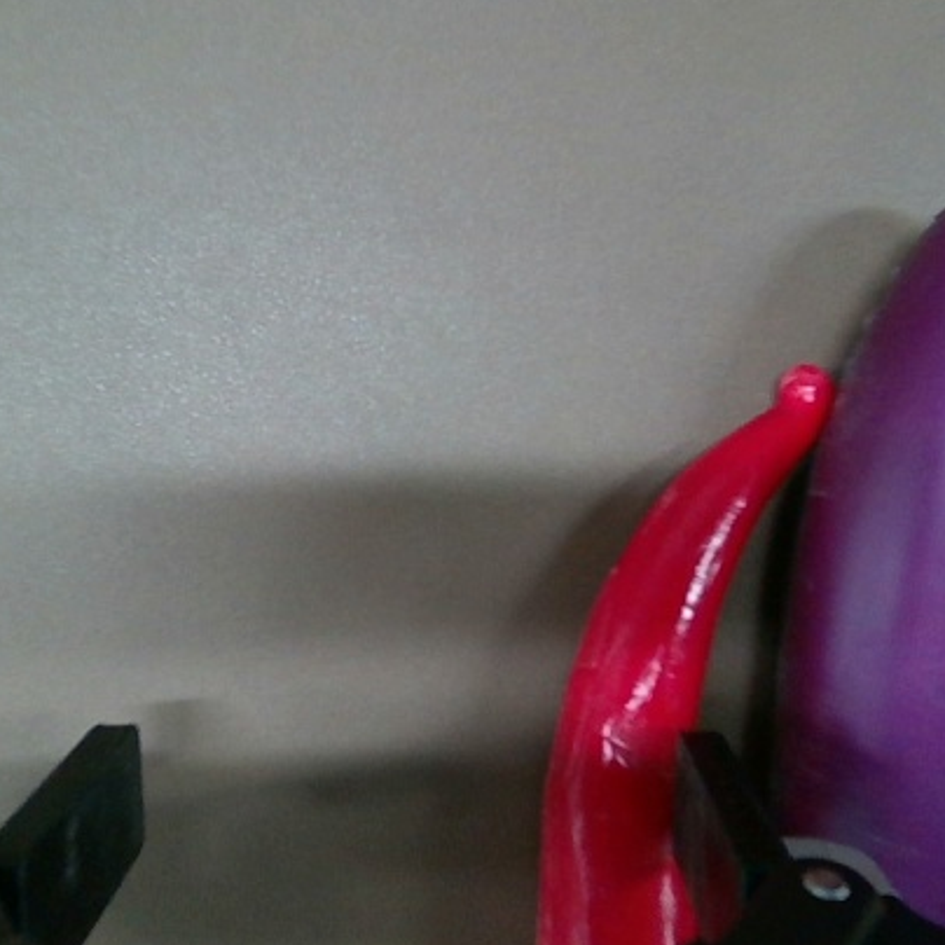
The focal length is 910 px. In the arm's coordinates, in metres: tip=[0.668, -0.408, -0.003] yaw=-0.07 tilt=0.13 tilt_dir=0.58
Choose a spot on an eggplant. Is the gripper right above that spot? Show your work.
Eggplant: at (941, 539)
Spot straight below the gripper: (410, 738)
Error right in the image: about 0.082 m
Error up in the image: about 0.040 m
Image right, in the arm's axes = (cos(yaw), sin(yaw)) = (cos(-0.07), sin(-0.07)) = (0.998, -0.070)
Image up, in the arm's axes = (-sin(yaw), cos(yaw)) = (0.070, 0.998)
Move = error right * image right + error up * image up = 0.082 * (0.998, -0.070) + 0.040 * (0.070, 0.998) = (0.085, 0.034) m
Goal = tip + move = (0.668, -0.408) + (0.085, 0.034) = (0.753, -0.374) m
Distance to move = sqrt(0.085^2 + 0.034^2) = 0.092 m
Lined up (within 0.02 m)? 0.092 >= 0.02, so no
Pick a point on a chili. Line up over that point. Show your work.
Chili: at (658, 702)
Spot straight below the gripper: (410, 738)
Error right in the image: about 0.040 m
Error up in the image: about 0.013 m
Image right, in the arm's axes = (cos(yaw), sin(yaw)) = (cos(-0.07), sin(-0.07)) = (0.998, -0.070)
Image up, in the arm's axes = (-sin(yaw), cos(yaw)) = (0.070, 0.998)
Move = error right * image right + error up * image up = 0.040 * (0.998, -0.070) + 0.013 * (0.070, 0.998) = (0.041, 0.010) m
Goal = tip + move = (0.668, -0.408) + (0.041, 0.010) = (0.709, -0.398) m
Distance to move = sqrt(0.041^2 + 0.010^2) = 0.042 m
Lined up before the move (within 0.02 m)? 0.042 >= 0.02, so no
